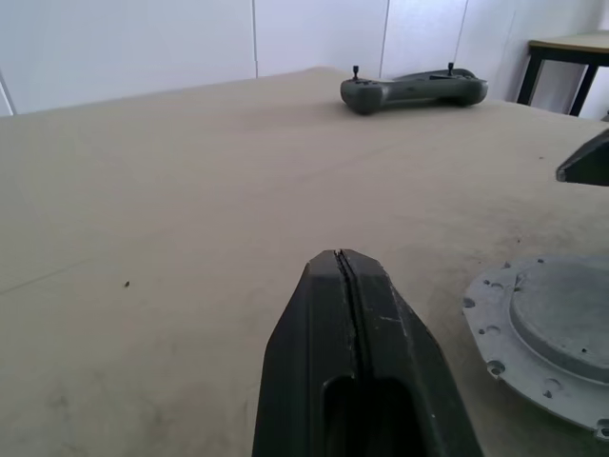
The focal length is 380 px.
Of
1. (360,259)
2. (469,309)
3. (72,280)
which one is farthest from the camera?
(72,280)

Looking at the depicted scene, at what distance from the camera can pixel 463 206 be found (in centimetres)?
27.6

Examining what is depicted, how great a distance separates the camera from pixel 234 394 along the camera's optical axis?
0.143 m

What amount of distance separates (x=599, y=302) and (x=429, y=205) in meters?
0.137

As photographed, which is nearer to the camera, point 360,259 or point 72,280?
point 360,259

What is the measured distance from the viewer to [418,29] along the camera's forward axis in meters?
0.907

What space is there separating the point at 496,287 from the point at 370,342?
0.138 m

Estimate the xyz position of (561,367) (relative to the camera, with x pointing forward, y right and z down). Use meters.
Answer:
(0.134, 0.095, 0.051)

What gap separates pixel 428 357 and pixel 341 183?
252 millimetres

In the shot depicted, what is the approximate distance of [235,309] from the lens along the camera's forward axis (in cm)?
18.2

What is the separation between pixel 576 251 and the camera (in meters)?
0.229

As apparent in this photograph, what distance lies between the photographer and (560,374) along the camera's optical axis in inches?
5.24

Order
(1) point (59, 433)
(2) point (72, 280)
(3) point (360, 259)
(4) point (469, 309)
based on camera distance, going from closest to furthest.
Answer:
1. (3) point (360, 259)
2. (1) point (59, 433)
3. (4) point (469, 309)
4. (2) point (72, 280)

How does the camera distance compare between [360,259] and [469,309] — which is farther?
[469,309]

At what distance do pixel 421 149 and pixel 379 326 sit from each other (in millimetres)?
344

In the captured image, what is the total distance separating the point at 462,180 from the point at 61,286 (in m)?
0.299

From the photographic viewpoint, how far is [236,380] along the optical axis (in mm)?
148

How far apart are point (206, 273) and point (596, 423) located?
17.7 cm

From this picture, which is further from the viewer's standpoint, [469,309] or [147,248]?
[147,248]

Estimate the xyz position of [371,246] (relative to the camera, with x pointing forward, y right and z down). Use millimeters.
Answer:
(230, 41, 10)

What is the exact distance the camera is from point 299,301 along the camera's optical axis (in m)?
0.072

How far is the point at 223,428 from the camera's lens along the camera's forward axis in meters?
0.131

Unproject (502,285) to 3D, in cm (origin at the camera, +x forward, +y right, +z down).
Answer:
(17.3, 9.3, 2.6)
